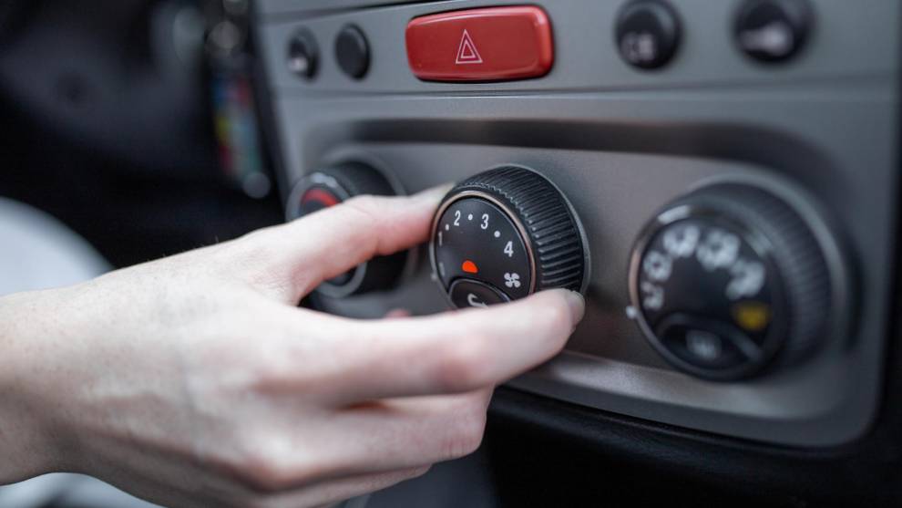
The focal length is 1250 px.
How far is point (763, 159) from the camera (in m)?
0.338
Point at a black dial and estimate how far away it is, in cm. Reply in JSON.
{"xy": [730, 282], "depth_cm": 32.2}
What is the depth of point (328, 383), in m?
0.335
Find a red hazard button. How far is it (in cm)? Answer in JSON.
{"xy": [481, 45], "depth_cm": 38.2}
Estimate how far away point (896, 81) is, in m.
0.307
